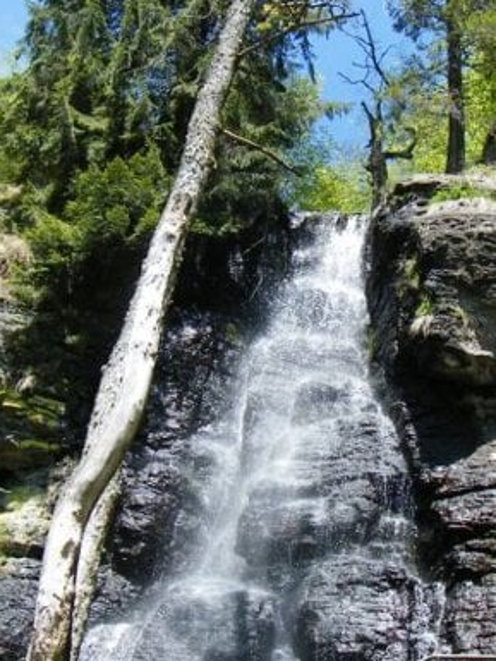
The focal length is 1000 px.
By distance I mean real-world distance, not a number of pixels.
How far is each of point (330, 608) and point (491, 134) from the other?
1034 centimetres

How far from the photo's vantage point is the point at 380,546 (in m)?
12.5

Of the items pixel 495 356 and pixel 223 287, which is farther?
pixel 223 287

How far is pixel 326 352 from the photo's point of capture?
54.3 feet

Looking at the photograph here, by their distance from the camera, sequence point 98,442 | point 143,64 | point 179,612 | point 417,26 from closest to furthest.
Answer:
point 98,442 < point 179,612 < point 143,64 < point 417,26

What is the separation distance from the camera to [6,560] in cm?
1300

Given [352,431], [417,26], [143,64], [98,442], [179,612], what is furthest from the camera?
[417,26]

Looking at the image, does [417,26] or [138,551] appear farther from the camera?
[417,26]

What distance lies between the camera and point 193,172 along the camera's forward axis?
10.5 meters

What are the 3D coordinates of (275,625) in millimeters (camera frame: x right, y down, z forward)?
(334, 3481, 11838)

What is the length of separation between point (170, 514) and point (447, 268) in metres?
5.11

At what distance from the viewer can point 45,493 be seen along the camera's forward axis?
13894mm

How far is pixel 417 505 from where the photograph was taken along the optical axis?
12.9m

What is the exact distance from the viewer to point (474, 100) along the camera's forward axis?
927 inches

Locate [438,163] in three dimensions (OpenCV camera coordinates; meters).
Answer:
(4.96, -4.33, 25.74)

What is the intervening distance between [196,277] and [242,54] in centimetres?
633

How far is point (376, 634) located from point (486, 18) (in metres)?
12.5

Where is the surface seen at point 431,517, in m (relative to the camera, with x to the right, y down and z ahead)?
(2.33, 2.37, 12.52)

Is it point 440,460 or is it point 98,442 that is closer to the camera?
point 98,442

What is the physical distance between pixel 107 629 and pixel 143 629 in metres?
0.54

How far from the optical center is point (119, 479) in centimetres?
898

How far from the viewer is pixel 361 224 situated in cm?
1924

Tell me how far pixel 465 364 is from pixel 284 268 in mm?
5767
